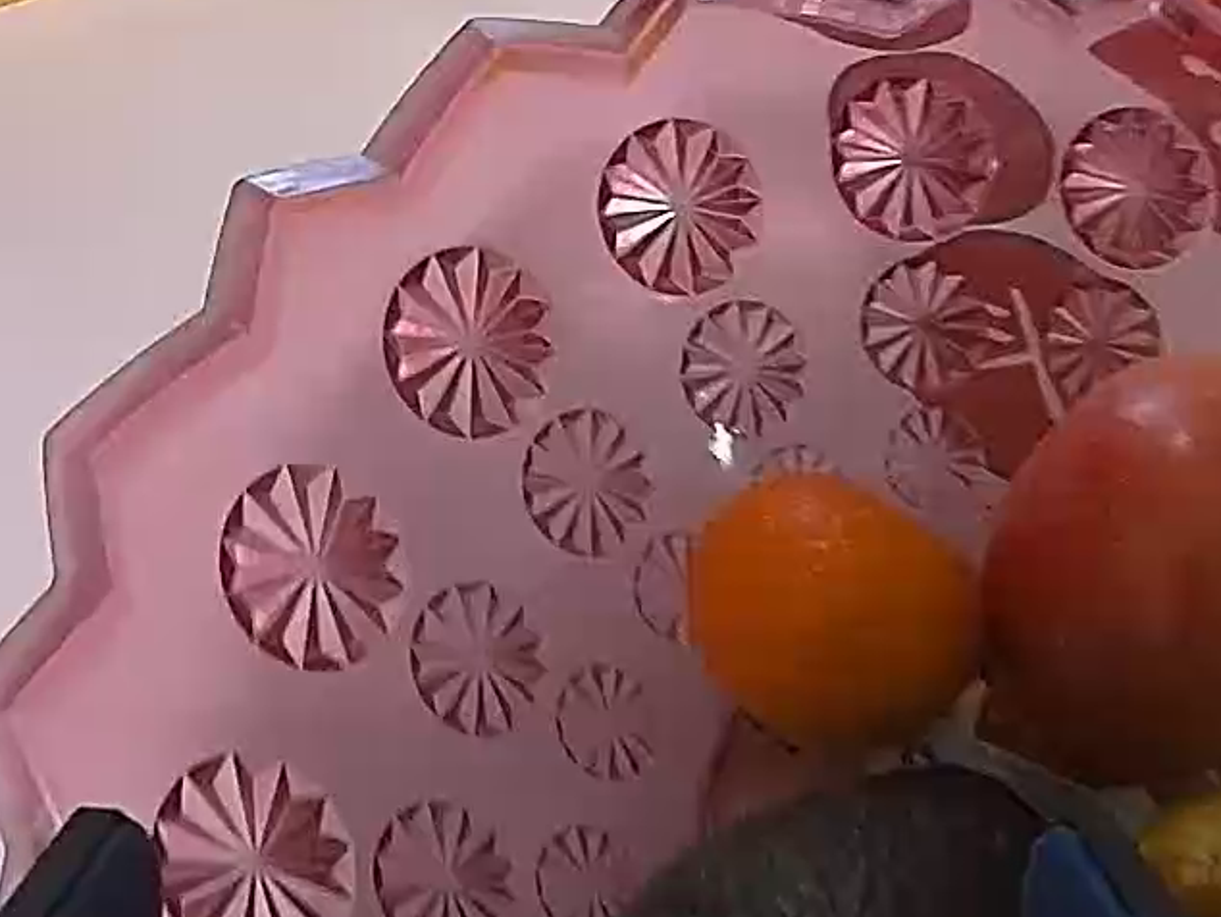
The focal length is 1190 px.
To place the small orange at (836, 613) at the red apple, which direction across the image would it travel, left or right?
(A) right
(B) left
(A) right
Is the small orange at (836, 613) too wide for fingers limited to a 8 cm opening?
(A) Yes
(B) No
(B) No
